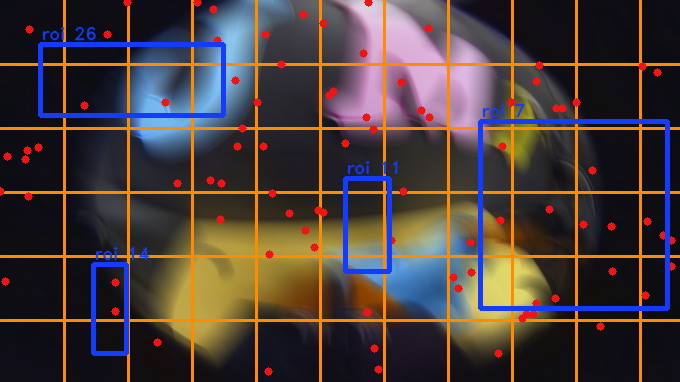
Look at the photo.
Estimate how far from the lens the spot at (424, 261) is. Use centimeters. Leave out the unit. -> 16.2
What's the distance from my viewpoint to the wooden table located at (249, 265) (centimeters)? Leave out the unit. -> 34.0
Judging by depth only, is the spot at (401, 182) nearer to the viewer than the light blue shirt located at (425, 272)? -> No.
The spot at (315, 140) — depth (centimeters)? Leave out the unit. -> 24.4
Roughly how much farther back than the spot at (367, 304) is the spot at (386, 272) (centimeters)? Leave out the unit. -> 7.1
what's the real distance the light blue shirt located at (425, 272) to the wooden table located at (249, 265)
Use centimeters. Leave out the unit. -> 37.8
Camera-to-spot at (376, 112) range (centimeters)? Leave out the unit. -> 22.3
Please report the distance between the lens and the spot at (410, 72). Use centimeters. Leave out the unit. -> 18.0
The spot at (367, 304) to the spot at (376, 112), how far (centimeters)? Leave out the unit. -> 25.6
